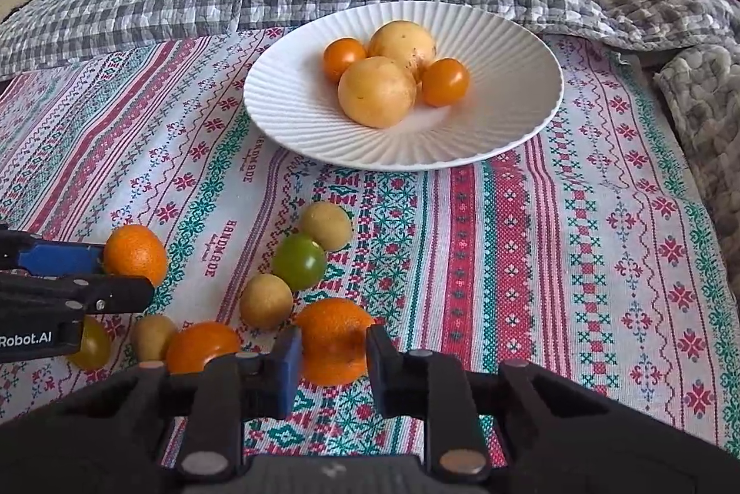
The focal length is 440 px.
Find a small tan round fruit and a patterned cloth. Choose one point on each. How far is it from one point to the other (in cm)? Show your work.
Small tan round fruit: at (376, 90), depth ≈ 26.0 cm
Patterned cloth: at (569, 252), depth ≈ 20.4 cm
Offset in the image plane ≈ 13.7 cm
Depth offset = 26.0 - 20.4 = 5.6 cm
Straight-line distance = √(offset in the image plane² + depth offset²) = √(13.7² + 5.6²) = 14.8 cm
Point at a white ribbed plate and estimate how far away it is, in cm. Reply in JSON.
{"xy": [517, 85], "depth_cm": 25.9}
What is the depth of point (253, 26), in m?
0.409
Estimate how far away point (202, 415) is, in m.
0.070
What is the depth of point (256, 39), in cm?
40.1
